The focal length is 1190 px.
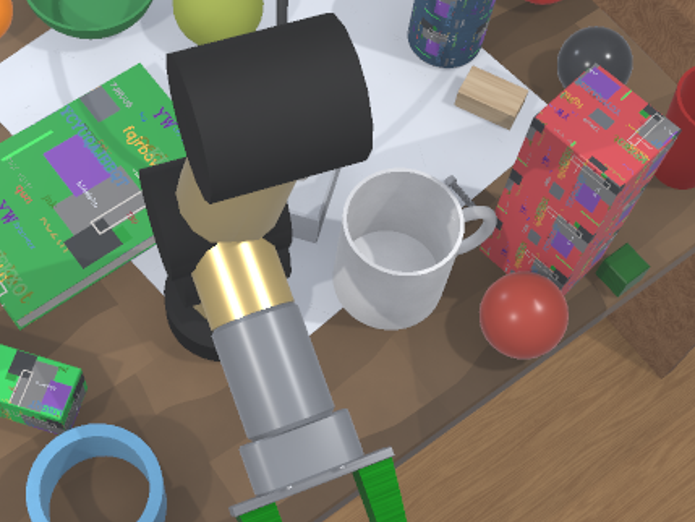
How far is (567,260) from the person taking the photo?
88.3 cm

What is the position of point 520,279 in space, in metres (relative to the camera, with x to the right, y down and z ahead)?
(0.129, 0.014, 0.895)

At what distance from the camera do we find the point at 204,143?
507 millimetres

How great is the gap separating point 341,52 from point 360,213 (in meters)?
0.40

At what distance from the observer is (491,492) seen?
1.62 m

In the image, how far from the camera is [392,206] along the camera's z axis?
93.2 cm

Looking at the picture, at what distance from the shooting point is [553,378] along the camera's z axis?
169.9 centimetres

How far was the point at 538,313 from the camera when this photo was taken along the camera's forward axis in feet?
2.89

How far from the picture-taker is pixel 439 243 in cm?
93.7

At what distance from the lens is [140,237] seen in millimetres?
932

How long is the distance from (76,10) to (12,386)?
367 millimetres

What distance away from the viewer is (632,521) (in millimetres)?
1618

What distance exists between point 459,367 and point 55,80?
1.377ft

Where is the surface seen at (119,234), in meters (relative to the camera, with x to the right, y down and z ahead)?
(-0.180, -0.021, 0.931)

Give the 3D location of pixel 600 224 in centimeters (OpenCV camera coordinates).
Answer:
(17.3, -2.5, 82.5)
